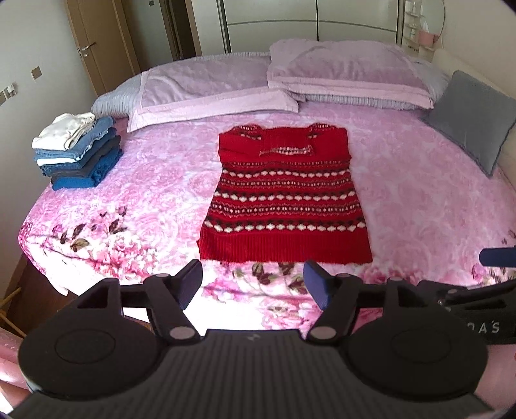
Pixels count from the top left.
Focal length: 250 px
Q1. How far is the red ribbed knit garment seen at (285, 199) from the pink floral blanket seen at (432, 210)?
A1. 42.6 centimeters.

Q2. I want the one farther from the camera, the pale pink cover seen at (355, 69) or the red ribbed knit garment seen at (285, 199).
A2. The pale pink cover.

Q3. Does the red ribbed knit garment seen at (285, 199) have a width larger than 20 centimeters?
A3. Yes.

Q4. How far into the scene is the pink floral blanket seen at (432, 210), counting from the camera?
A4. 55.5 centimeters.

